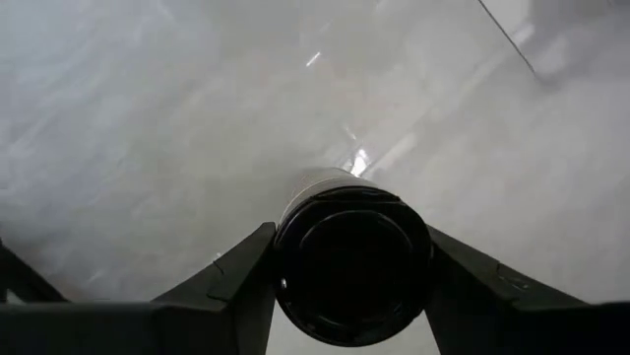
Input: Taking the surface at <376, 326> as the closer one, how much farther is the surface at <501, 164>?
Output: 5.4 in
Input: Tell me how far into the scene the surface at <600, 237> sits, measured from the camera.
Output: 9.3 in
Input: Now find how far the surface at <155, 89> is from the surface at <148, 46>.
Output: 1.0 in
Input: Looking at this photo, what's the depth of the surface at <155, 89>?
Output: 7.5 in
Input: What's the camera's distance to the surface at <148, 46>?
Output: 7.4 in
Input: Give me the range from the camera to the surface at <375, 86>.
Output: 8.1 in
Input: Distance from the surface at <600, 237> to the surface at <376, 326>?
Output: 9.7 in
